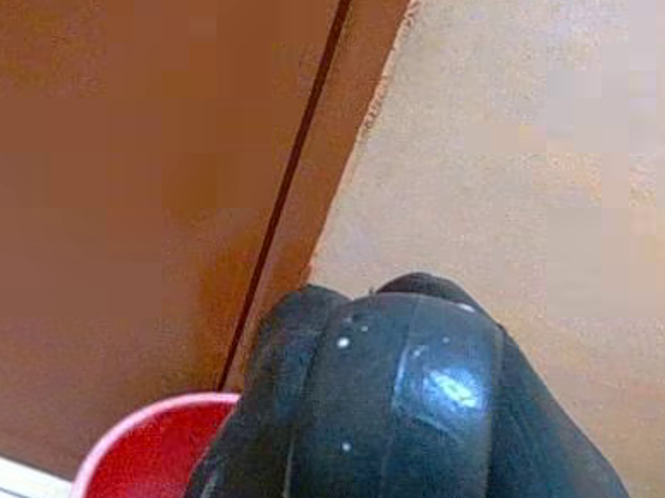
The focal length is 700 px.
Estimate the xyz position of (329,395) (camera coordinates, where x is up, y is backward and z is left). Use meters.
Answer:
(-0.012, -0.058, 0.000)

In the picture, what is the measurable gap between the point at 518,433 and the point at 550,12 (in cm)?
42.4

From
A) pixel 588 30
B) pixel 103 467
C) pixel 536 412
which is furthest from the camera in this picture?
pixel 103 467

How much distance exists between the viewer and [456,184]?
1.694 ft

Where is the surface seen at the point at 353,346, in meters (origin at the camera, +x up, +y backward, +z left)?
(-0.009, -0.061, -0.002)

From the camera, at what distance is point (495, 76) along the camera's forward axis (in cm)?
46.4

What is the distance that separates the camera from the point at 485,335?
65 millimetres

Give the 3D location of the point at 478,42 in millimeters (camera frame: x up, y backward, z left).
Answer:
(133, -454, -94)

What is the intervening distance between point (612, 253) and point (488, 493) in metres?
0.505

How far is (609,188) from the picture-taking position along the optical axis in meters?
0.494

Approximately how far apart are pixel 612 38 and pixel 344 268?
265 millimetres

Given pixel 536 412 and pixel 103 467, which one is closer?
pixel 536 412

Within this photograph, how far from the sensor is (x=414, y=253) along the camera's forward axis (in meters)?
0.559

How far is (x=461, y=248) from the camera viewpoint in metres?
0.546

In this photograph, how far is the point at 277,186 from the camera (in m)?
0.543

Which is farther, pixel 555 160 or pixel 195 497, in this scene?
pixel 555 160

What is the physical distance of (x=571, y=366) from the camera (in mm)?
592

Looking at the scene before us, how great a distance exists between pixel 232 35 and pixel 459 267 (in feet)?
0.803

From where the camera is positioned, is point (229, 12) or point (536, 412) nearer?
point (536, 412)

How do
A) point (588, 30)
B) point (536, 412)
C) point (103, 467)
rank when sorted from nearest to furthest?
point (536, 412)
point (588, 30)
point (103, 467)

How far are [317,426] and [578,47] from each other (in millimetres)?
440

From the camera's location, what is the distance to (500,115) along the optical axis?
0.480 m
